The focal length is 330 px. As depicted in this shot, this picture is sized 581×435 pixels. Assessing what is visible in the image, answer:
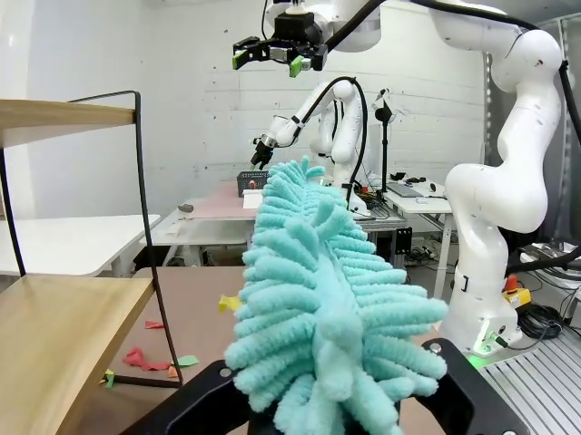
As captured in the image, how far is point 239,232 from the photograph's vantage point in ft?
5.735

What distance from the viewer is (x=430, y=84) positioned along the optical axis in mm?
3135

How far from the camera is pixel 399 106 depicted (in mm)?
3142

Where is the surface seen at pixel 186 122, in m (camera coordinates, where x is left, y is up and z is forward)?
(1.027, 0.985, 3.035)

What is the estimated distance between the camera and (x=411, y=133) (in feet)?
10.624

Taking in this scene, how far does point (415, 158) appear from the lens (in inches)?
130.47

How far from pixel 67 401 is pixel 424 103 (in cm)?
368.8

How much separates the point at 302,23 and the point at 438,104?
3318 mm

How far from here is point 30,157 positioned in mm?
1273

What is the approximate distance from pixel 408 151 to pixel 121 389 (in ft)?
11.229

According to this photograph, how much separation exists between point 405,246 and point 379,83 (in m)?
2.034

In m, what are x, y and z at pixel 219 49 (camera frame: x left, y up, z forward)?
(0.706, 1.714, 2.890)

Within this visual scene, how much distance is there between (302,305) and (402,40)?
3.662 meters

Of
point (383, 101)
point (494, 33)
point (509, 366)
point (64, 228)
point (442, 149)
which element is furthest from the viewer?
point (442, 149)

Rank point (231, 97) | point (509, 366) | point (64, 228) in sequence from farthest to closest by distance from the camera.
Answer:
point (231, 97)
point (64, 228)
point (509, 366)

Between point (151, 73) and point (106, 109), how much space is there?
319.3 cm

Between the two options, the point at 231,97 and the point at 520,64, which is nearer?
the point at 520,64

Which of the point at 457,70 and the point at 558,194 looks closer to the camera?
the point at 558,194

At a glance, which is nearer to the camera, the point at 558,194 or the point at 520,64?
the point at 520,64

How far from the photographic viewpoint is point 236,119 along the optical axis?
3.103 metres

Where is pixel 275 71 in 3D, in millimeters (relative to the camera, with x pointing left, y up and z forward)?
(150, 1504, 3026)

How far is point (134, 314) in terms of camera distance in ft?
0.909

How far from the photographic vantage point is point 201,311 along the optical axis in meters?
0.570
